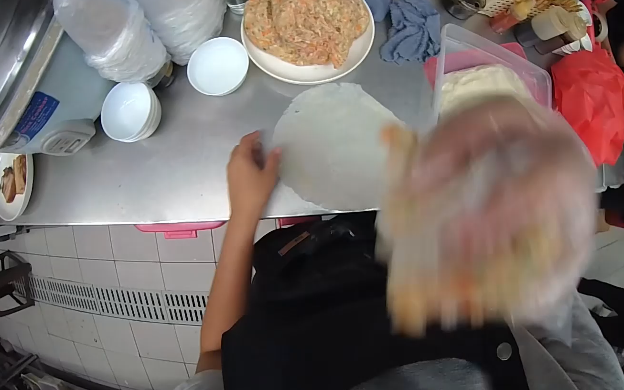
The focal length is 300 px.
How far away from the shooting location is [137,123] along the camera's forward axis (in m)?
0.421

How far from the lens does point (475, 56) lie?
1.646 ft

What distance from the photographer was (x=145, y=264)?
130.9 cm

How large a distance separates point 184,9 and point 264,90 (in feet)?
0.708

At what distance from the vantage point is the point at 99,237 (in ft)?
4.264

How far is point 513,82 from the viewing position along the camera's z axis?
0.450 meters

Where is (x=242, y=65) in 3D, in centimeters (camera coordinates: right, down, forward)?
(-11.6, -21.3, 44.2)

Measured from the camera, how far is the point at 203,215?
0.498 meters

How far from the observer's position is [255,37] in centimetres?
44.3

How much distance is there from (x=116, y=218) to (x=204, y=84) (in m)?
0.322

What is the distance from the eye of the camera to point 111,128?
41.9cm

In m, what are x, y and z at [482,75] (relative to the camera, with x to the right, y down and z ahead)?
(0.326, -0.228, 0.461)

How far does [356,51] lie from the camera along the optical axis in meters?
0.486

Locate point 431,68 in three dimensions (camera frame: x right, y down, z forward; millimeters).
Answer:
(230, -245, 498)
